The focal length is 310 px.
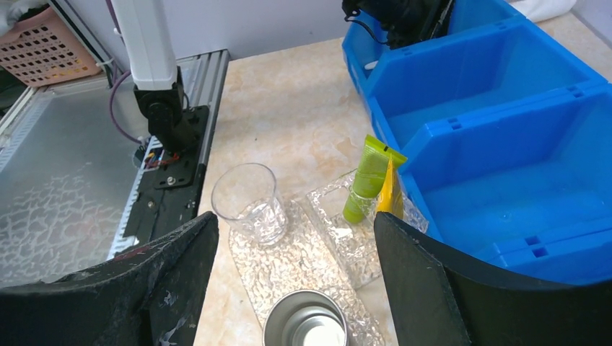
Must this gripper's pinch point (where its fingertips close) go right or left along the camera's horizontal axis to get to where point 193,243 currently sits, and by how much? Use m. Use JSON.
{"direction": "left", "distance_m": 0.037}

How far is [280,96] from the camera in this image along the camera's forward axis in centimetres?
61.9

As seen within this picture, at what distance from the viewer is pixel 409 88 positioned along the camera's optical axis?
1.537 ft

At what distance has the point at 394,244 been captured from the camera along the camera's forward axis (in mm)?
121

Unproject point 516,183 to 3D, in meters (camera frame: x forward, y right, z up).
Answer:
(0.407, 0.277, -0.011)

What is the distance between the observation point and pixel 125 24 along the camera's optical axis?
389mm

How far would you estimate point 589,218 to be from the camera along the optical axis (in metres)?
0.363

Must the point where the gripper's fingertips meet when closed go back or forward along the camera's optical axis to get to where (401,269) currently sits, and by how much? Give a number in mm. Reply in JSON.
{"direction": "back", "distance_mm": 37}

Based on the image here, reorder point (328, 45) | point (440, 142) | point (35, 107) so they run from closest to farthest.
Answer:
1. point (440, 142)
2. point (328, 45)
3. point (35, 107)

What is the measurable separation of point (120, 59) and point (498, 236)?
2.903 ft

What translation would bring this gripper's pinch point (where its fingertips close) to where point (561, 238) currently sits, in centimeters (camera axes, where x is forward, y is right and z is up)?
(10.5, 21.5, -3.2)

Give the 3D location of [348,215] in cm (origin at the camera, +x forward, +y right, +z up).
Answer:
(41.0, 5.5, -5.3)

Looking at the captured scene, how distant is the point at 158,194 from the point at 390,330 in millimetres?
408

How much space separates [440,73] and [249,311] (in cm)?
42.3

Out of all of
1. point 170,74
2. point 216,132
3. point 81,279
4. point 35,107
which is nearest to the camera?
point 81,279

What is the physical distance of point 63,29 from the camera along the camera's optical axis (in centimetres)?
70.2

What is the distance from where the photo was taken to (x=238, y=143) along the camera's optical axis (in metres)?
0.564

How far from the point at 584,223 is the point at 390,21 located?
349 millimetres

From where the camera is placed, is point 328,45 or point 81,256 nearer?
point 81,256

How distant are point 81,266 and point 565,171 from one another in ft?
2.282

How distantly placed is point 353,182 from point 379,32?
0.320 meters

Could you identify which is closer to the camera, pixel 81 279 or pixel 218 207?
pixel 81 279

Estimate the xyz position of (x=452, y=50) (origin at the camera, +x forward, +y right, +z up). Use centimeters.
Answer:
(43.5, 20.6, 17.5)

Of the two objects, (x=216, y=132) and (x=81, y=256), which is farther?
(x=216, y=132)

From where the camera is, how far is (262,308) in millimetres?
381

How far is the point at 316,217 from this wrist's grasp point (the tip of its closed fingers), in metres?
0.212

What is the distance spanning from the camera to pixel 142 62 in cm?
42.7
